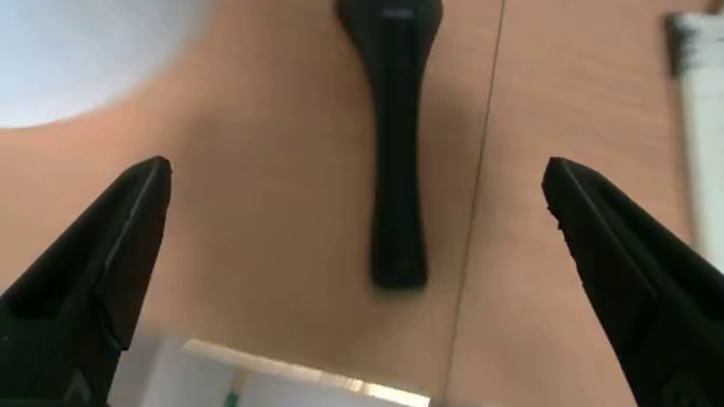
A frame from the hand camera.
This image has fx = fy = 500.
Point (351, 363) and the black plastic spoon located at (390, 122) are 8.9 cm apart.
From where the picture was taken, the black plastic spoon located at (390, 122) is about 19.1 cm away.
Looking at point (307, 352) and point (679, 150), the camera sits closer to point (307, 352).
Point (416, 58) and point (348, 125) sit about 3.8 cm from each other.
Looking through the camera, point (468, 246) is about 19.5 cm away.
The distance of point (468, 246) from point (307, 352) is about 7.3 cm.
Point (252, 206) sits 18.9 cm from the camera.
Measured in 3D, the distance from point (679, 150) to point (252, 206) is 17.9 cm.
